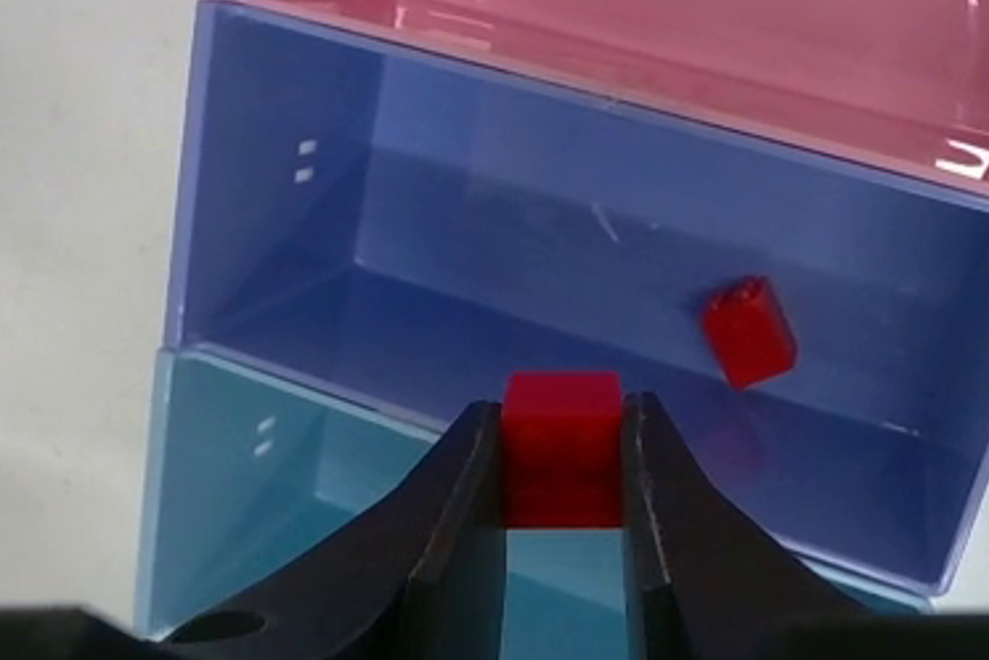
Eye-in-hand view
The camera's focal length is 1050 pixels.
Which of the image's two halves, left or right, should you print if you want the red cube at (749, 335) in the print? Format: JSON

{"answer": "right"}

In photo terms, if a rope tied to the red cube at (749, 335) is pulled rightwards, does the red cube at (749, 335) move toward the centre or away from the centre? Format: JSON

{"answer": "away from the centre"}

